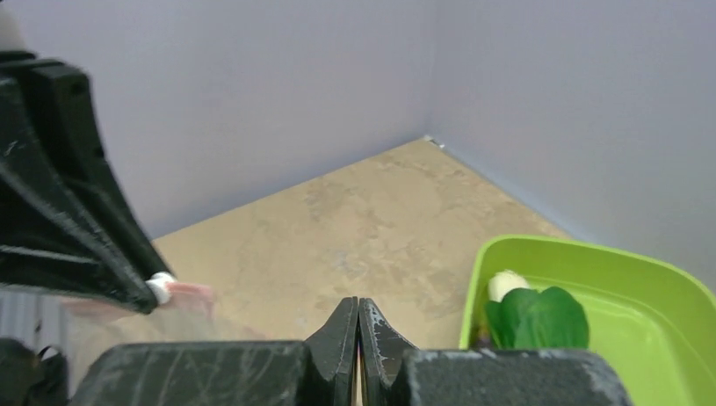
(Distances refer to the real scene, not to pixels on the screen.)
Going straight from the spot at (562, 220) to the spot at (202, 72) covers 63.8 centimeters.
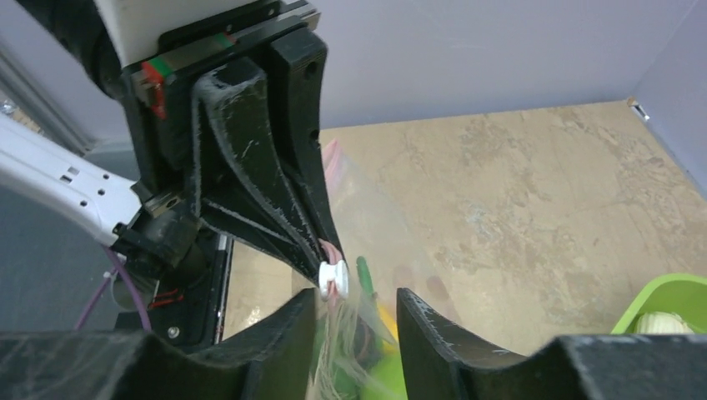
Going straight from the spot at (84, 208) to the spot at (610, 154) covers 73.1 centimeters.
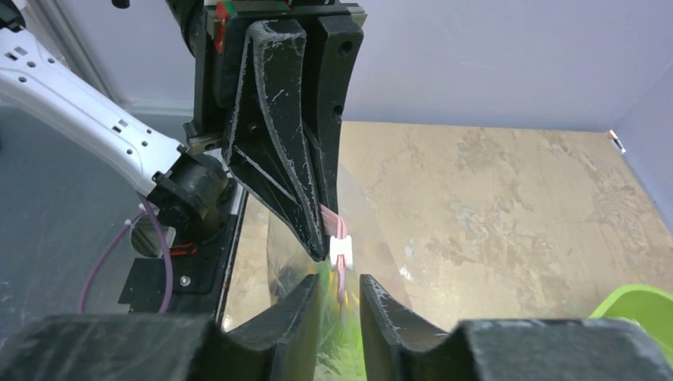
Going straight from the spot at (589, 201) to the spot at (130, 248) covers 75.0 centimeters.
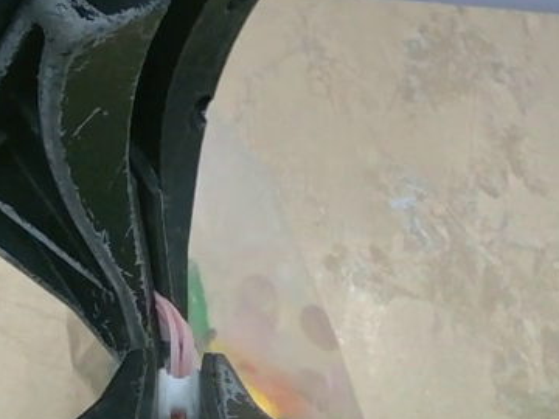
Going straight from the spot at (451, 300) to the spot at (493, 197) covers 10.3 centimeters.
